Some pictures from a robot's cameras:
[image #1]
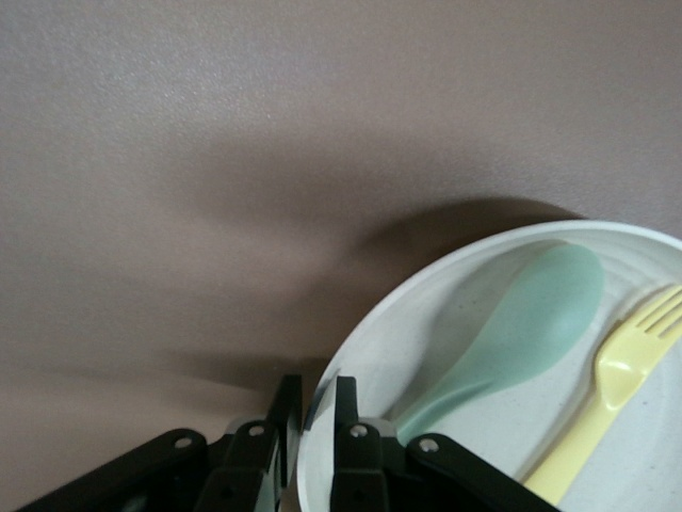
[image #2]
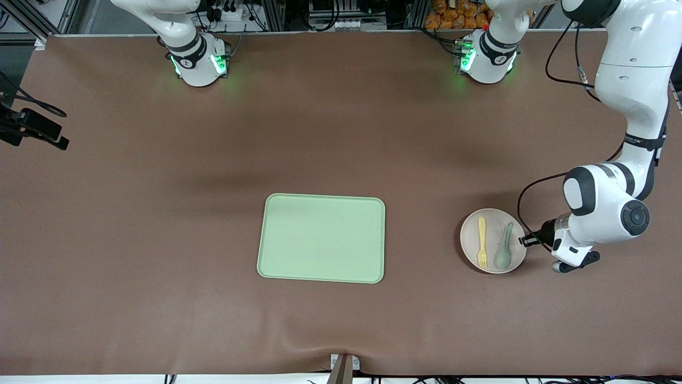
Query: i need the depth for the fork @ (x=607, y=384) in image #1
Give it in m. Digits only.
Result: 0.172
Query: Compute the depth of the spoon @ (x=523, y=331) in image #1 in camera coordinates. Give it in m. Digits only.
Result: 0.157
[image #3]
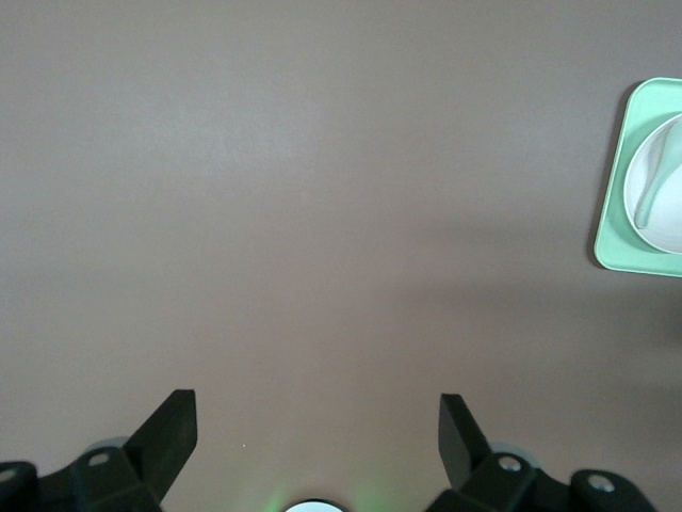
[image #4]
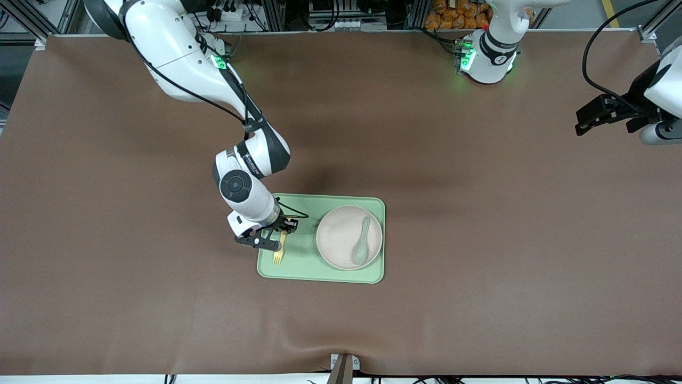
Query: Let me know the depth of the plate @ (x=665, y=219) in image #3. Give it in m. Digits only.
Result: 0.555
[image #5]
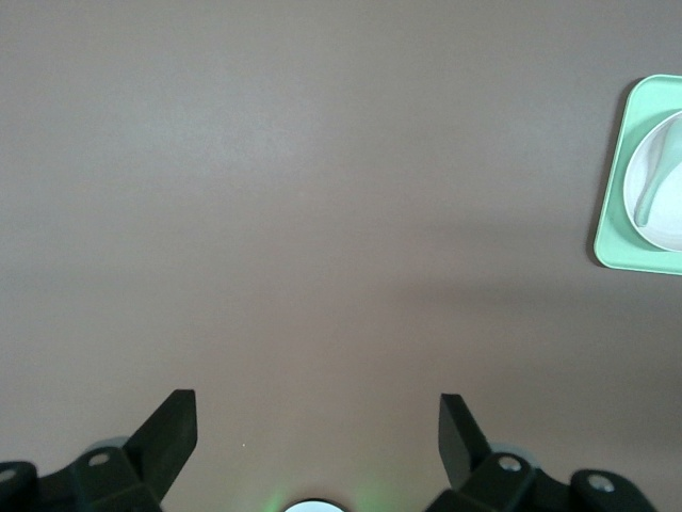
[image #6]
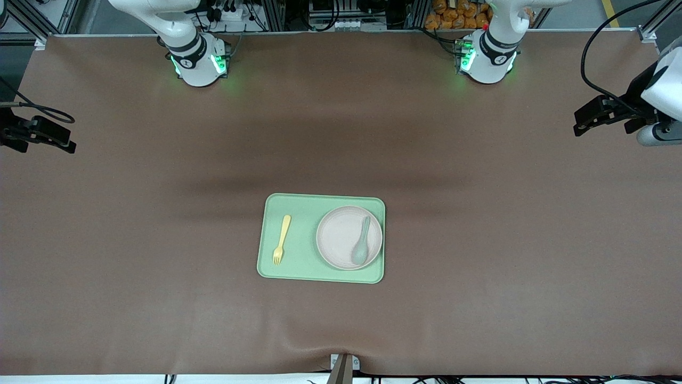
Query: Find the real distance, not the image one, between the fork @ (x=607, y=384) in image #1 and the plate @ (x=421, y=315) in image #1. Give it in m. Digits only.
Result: 0.087
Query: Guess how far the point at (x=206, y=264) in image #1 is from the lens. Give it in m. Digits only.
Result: 0.155
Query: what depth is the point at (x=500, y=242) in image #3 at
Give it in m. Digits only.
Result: 0.580
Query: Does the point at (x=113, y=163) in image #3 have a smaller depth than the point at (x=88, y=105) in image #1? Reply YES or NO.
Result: NO
